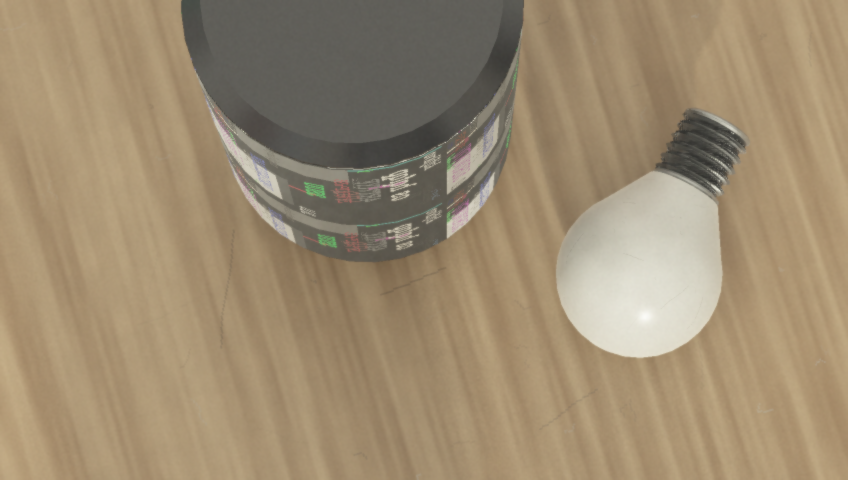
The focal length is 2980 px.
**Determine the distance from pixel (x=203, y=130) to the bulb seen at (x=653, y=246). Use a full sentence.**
Pixel (x=203, y=130) and the bulb seen at (x=653, y=246) sit about 11.3 cm from each other.

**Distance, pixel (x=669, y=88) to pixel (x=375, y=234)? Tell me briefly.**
Straight-line distance, pixel (x=669, y=88) to pixel (x=375, y=234): 8.9 cm.

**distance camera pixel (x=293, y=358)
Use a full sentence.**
Pixel (x=293, y=358) lies at roughly 68.0 cm from the camera.

